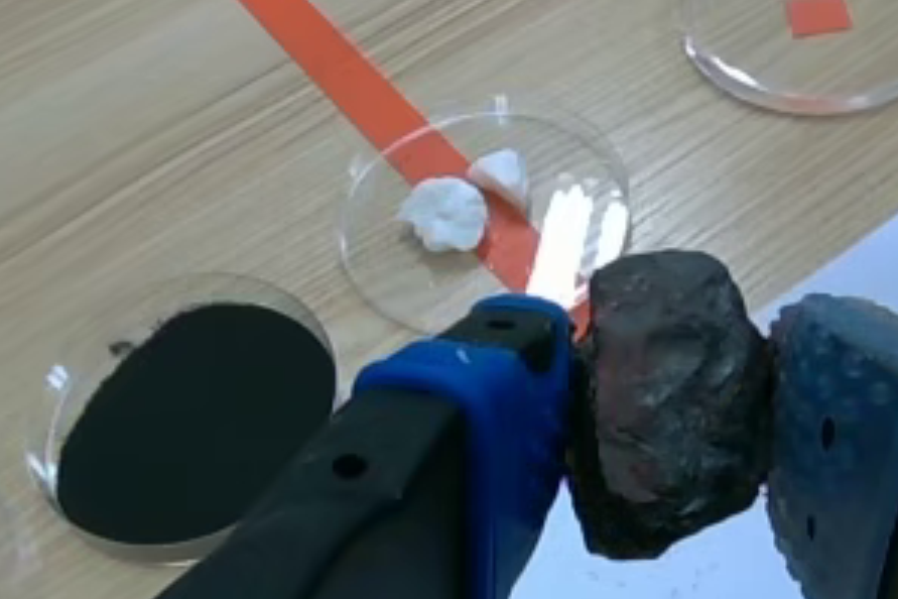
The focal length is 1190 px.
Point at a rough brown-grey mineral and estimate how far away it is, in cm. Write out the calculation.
Pixel: (678, 370)
Edge pixels: (665, 545), (679, 252)
Size in the image = sqrt((679 - 665)^2 + (545 - 252)^2) = 293 px
True size: about 3.3 cm
Distance = focal length * true size / size in the image = 1190 * 3.3 / 293 = 13.4 cm
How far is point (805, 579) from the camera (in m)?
0.133
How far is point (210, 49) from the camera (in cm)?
41.9
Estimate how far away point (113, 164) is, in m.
0.391
